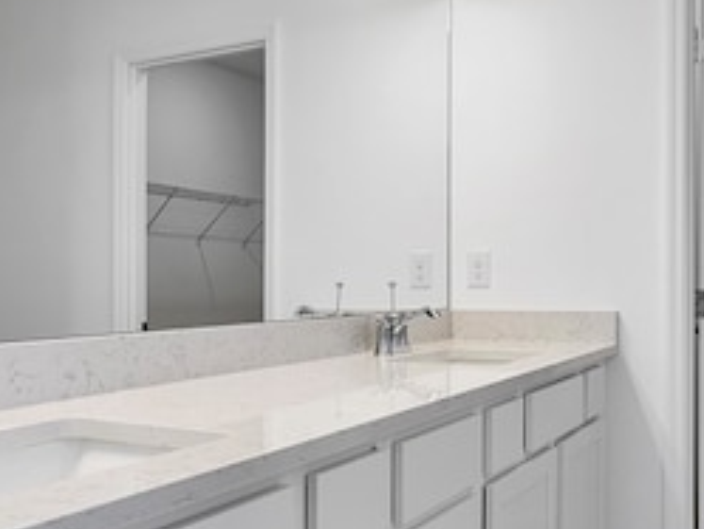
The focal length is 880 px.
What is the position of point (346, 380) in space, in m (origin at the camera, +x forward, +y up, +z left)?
(1.69, -0.23, 0.01)

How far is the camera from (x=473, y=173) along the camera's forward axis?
106 inches

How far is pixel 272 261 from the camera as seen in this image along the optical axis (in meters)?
2.07

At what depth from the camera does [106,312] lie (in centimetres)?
155

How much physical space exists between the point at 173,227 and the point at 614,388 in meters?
1.37

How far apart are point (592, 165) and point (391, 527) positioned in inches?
61.6

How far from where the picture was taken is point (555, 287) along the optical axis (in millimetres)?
2549

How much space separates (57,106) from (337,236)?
0.95m

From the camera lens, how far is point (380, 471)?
3.92 ft

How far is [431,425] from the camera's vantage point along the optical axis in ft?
4.42

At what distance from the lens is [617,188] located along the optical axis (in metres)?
2.46

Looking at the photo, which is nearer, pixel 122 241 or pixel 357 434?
pixel 357 434

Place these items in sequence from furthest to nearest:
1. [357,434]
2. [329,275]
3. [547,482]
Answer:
[329,275]
[547,482]
[357,434]

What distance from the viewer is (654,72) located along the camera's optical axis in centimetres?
242

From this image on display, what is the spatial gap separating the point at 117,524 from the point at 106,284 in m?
0.86

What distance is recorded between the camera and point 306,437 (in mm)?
1034

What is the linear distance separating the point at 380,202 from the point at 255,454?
1.57 metres

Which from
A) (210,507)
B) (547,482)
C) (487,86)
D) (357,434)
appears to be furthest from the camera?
(487,86)

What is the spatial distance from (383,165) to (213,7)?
74 cm

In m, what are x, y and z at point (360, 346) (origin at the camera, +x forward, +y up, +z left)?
(2.34, -0.22, -0.03)

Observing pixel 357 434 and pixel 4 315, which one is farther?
pixel 4 315

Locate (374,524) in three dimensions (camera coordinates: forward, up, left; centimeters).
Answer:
(118, -35, -3)

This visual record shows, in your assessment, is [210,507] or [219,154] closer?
[210,507]
